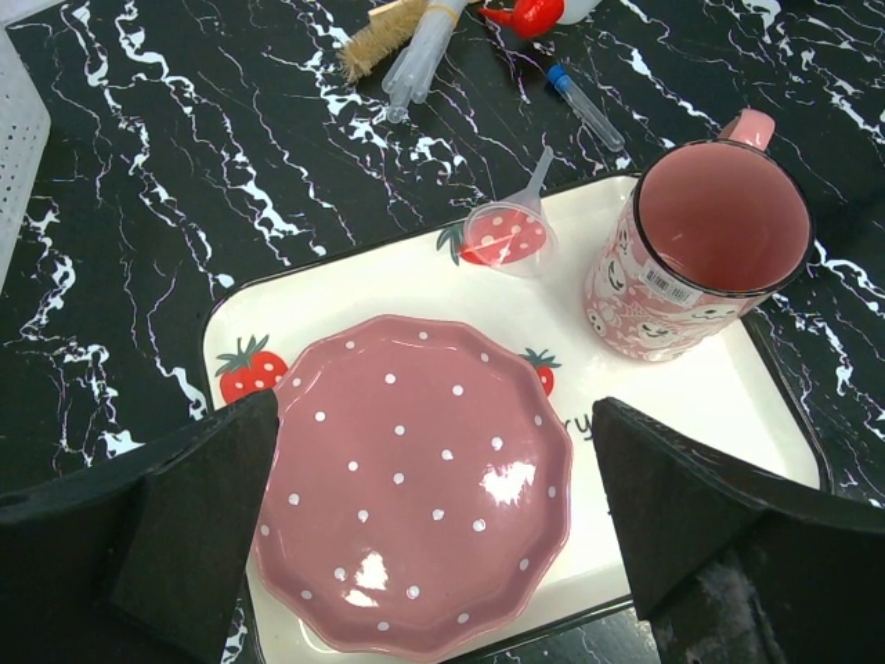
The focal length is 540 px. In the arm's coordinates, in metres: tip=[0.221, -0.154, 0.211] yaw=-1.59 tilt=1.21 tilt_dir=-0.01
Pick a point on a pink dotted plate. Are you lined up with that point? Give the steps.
Pink dotted plate: pixel (412, 522)
Where the gripper would land if lowered straight down: (449, 474)
Offset right in the image ~ -0.021 m
Offset up in the image ~ -0.027 m
Image right, in the arm's axes = (cos(yaw), sin(yaw)) = (cos(-1.59), sin(-1.59)) = (-0.019, -1.000)
Image up, in the arm's axes = (-sin(yaw), cos(yaw)) = (1.000, -0.019)
Move = offset right * image right + offset up * image up = -0.021 * (-0.019, -1.000) + (-0.027) * (1.000, -0.019) = (-0.027, 0.022) m
Goal = tip + move = (0.221, -0.154) + (-0.027, 0.022) = (0.194, -0.132) m
Length of the move = sqrt((-0.027)**2 + 0.022**2) = 0.035 m
Lined up (within 0.02 m)? 0.035 >= 0.02, so no
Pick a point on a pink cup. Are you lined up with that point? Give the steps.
Pink cup: pixel (714, 234)
Where the gripper would land if lowered straight down: (449, 474)
Offset right in the image ~ 0.153 m
Offset up in the image ~ 0.128 m
Image right, in the arm's axes = (cos(yaw), sin(yaw)) = (cos(-1.59), sin(-1.59)) = (-0.019, -1.000)
Image up, in the arm's axes = (-sin(yaw), cos(yaw)) = (1.000, -0.019)
Move = offset right * image right + offset up * image up = 0.153 * (-0.019, -1.000) + 0.128 * (1.000, -0.019) = (0.125, -0.155) m
Goal = tip + move = (0.221, -0.154) + (0.125, -0.155) = (0.346, -0.309) m
Length of the move = sqrt(0.125**2 + (-0.155)**2) = 0.199 m
Lined up (within 0.02 m)? 0.199 >= 0.02, so no
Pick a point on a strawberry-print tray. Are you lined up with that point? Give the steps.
Strawberry-print tray: pixel (716, 394)
Where the gripper would land if lowered straight down: (449, 474)
Offset right in the image ~ 0.172 m
Offset up in the image ~ 0.051 m
Image right, in the arm's axes = (cos(yaw), sin(yaw)) = (cos(-1.59), sin(-1.59)) = (-0.019, -1.000)
Image up, in the arm's axes = (-sin(yaw), cos(yaw)) = (1.000, -0.019)
Move = offset right * image right + offset up * image up = 0.172 * (-0.019, -1.000) + 0.051 * (1.000, -0.019) = (0.048, -0.173) m
Goal = tip + move = (0.221, -0.154) + (0.048, -0.173) = (0.269, -0.327) m
Length of the move = sqrt(0.048**2 + (-0.173)**2) = 0.180 m
Lined up (within 0.02 m)? 0.180 >= 0.02, so no
